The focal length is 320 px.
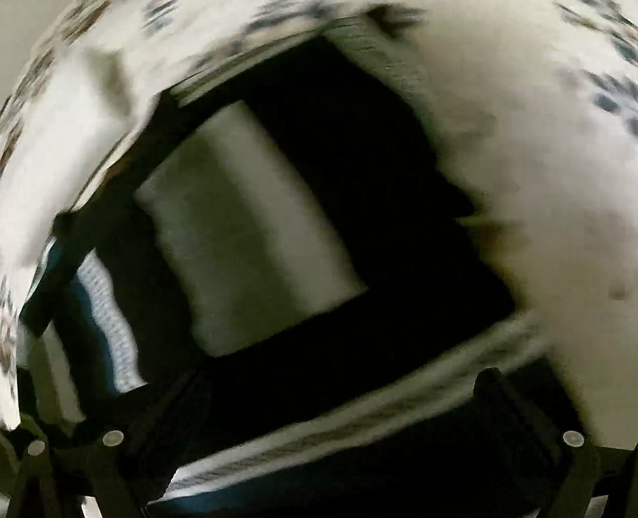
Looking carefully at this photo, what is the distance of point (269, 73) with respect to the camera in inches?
8.32

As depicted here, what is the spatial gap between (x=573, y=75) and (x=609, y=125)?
1.92 inches

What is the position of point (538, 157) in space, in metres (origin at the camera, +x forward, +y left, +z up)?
(0.161, -0.137, 0.068)

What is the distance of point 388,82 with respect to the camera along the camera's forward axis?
0.191 metres

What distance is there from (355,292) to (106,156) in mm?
287

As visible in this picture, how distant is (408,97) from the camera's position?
0.615 ft

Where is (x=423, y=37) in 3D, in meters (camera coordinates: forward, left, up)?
(0.194, -0.074, 0.173)

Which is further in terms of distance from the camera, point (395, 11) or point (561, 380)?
point (395, 11)

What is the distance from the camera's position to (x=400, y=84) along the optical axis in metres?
0.190

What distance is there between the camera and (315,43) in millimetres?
209

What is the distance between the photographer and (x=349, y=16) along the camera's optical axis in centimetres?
21.0

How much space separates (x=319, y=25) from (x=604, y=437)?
0.379 m

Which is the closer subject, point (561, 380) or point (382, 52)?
point (561, 380)

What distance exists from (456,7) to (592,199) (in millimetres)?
193

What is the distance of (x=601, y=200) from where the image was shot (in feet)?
0.472

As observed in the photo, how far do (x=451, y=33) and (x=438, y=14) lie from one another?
0.028 m

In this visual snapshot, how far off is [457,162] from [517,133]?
0.050 metres

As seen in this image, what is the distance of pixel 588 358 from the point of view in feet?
0.447

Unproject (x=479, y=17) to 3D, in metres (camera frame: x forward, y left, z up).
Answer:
(0.184, -0.124, 0.205)

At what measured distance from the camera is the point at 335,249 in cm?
17.8
